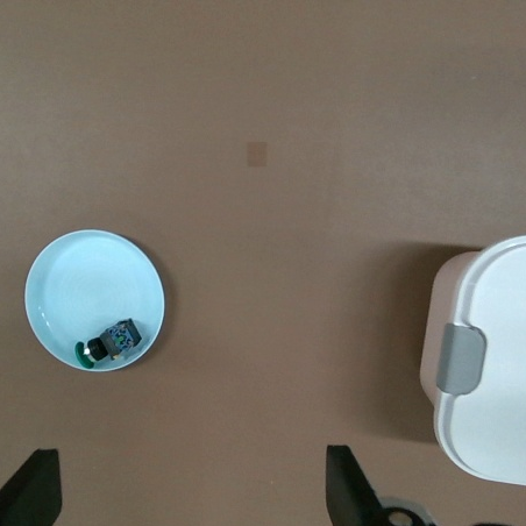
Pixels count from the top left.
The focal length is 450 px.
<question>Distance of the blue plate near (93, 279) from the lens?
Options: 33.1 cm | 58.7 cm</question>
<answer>58.7 cm</answer>
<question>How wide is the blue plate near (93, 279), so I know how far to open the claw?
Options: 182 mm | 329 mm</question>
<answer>182 mm</answer>
